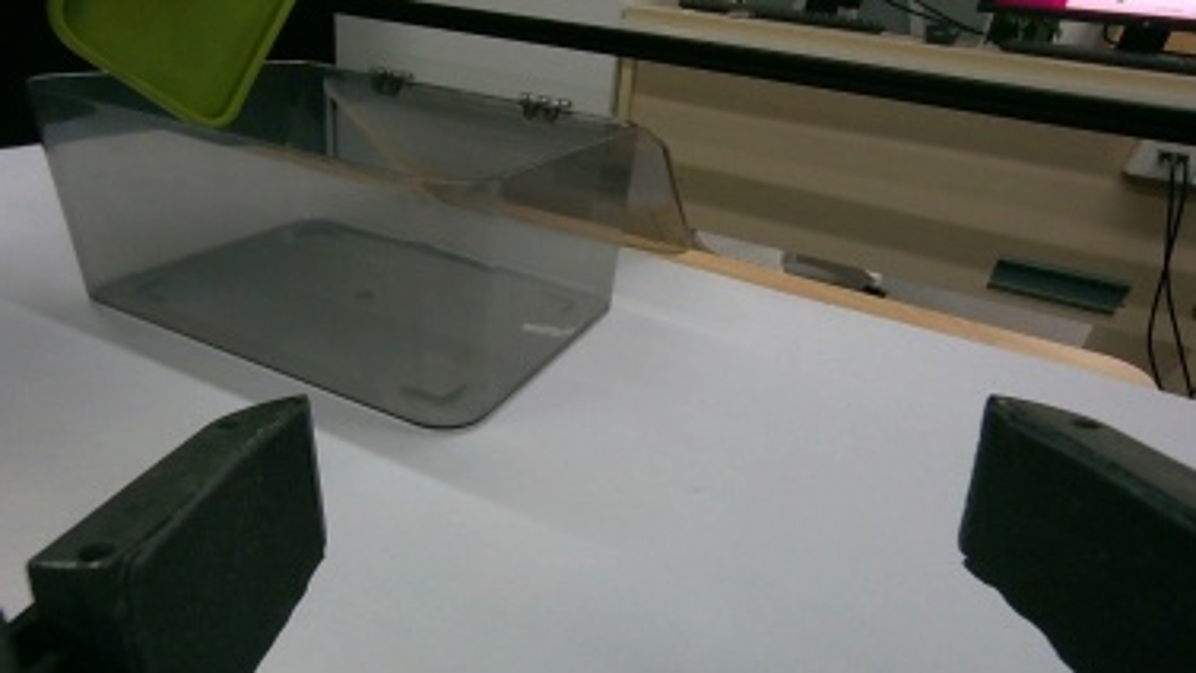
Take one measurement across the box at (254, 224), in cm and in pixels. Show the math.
Actual size ~ 25.7 cm
Opposite edges: (57, 192), (611, 283)
Apparent size = sqrt((611 - 57)**2 + (283 - 192)**2) = 561 px
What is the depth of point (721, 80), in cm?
137.0
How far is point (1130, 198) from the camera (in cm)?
114.1
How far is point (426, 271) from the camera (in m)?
0.236
